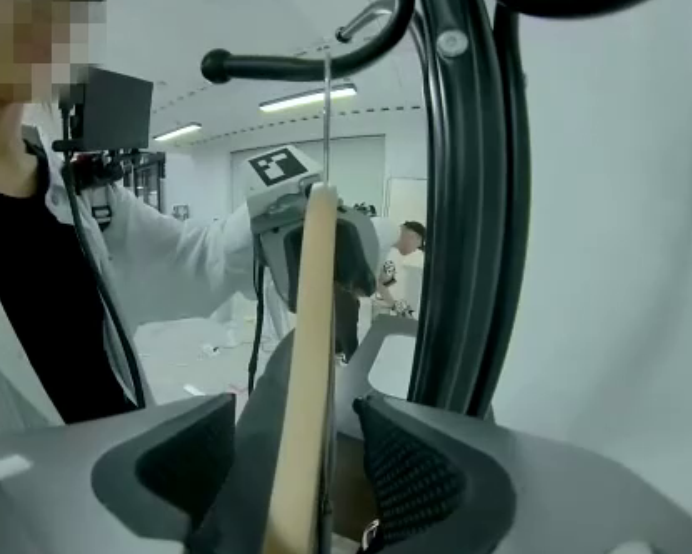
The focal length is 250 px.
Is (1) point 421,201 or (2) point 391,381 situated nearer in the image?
(2) point 391,381

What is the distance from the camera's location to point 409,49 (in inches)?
73.63

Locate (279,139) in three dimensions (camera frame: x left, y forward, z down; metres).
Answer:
(1.266, 4.511, -2.754)

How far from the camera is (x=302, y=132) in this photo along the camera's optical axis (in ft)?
14.25

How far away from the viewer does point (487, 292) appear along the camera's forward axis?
0.11 metres

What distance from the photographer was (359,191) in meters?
4.34

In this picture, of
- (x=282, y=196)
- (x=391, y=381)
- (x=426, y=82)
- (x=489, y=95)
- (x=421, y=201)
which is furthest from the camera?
(x=421, y=201)

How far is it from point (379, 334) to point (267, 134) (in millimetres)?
4966

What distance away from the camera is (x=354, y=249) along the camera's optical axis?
24.6 cm

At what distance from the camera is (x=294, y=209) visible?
0.26 meters

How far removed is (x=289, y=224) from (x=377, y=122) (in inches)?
176.78

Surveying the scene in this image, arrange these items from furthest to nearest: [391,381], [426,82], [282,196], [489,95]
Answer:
[391,381]
[282,196]
[426,82]
[489,95]

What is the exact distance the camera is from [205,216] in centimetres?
556.5

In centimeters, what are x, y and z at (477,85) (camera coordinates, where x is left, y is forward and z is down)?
(-5.6, 8.4, -7.7)

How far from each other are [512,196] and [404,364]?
0.91 m

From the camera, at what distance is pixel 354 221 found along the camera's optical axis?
10.28 inches

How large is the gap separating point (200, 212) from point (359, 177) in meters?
4.09

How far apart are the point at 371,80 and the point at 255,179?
3.49 metres

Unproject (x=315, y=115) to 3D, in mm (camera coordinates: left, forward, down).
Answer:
(471, 4054, -2900)

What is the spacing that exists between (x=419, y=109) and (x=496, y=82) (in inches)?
179.61

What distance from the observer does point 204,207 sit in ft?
18.09

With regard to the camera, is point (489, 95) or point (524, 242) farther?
point (524, 242)

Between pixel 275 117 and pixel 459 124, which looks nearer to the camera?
pixel 459 124
